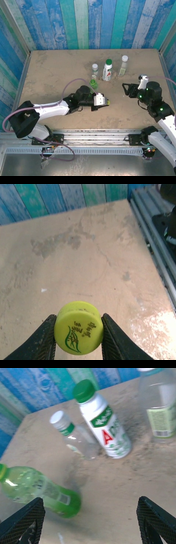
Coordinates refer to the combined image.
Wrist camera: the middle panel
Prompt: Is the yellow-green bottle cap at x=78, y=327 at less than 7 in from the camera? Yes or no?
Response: Yes

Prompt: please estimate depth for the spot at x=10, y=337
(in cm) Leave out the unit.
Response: 24.9

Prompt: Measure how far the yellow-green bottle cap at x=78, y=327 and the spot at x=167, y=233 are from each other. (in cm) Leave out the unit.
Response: 31.3

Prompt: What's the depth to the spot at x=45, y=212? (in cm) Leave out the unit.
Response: 59.0

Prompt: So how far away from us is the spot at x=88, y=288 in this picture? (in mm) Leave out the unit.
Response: 288

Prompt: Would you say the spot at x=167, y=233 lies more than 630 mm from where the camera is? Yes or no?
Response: No

